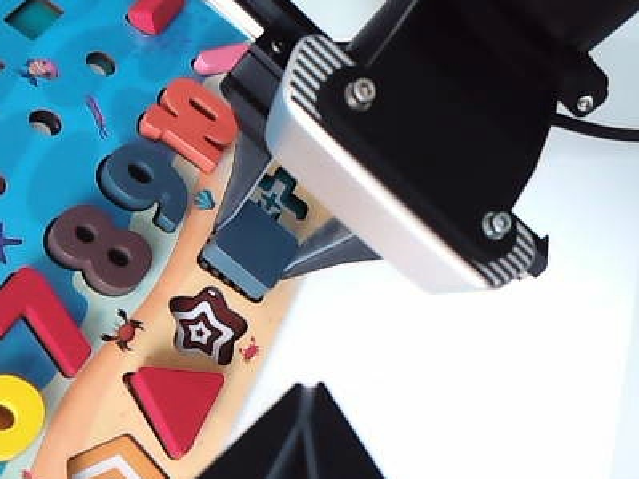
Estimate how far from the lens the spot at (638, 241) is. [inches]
Its depth is about 15.6 inches.
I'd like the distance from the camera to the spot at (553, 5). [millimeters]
194 millimeters, roughly.
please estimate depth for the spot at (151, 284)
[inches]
Roughly 10.8 inches from the viewpoint.
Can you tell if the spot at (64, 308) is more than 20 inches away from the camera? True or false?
false
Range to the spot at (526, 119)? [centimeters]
Looks like 19.1 centimeters.
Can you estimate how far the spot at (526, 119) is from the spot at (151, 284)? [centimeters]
Best guess: 15.2 centimeters.
